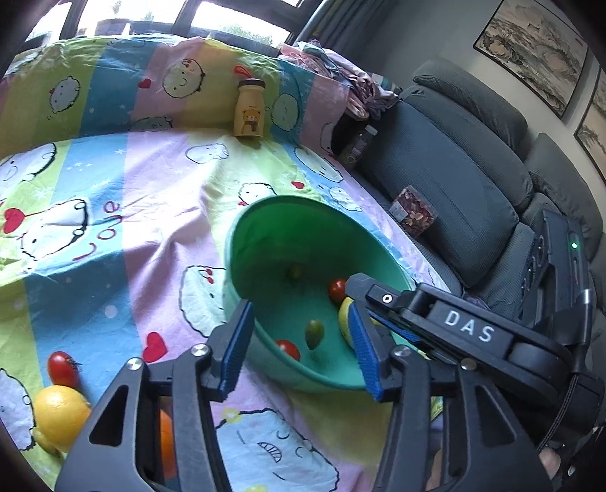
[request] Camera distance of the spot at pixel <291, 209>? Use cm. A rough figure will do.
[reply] Approximately 25cm.
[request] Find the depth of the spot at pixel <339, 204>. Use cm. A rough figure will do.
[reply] 47cm or so.
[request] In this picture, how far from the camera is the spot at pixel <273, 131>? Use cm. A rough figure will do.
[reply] Close to 55cm.
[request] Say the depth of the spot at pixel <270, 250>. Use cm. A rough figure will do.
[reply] Roughly 27cm.
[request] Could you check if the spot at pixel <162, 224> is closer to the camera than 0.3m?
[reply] Yes.
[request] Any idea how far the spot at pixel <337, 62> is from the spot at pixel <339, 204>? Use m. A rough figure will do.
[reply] Around 0.59m, point to point.
